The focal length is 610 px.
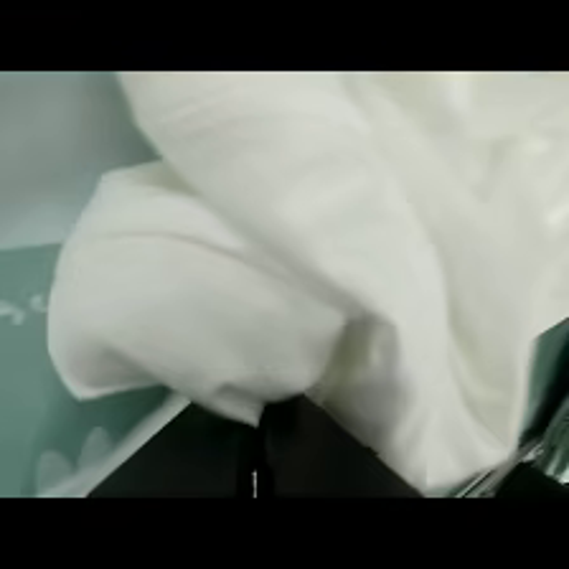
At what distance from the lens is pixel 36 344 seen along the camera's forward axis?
0.657ft

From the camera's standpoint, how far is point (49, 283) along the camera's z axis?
0.636 ft

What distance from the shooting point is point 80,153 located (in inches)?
7.24

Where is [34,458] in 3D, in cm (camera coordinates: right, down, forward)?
(-8.3, 5.9, 21.8)

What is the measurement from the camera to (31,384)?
205 mm

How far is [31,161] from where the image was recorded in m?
0.175

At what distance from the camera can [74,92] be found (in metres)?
0.176

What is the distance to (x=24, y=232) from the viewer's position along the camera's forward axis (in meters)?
0.183

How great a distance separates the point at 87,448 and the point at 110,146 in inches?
4.50

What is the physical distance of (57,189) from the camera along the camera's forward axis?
18.4 centimetres

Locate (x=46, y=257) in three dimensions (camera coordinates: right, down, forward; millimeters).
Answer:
(-68, -11, 190)

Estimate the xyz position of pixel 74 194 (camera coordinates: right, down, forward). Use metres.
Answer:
(-0.058, -0.031, 0.188)

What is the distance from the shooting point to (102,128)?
0.610 ft
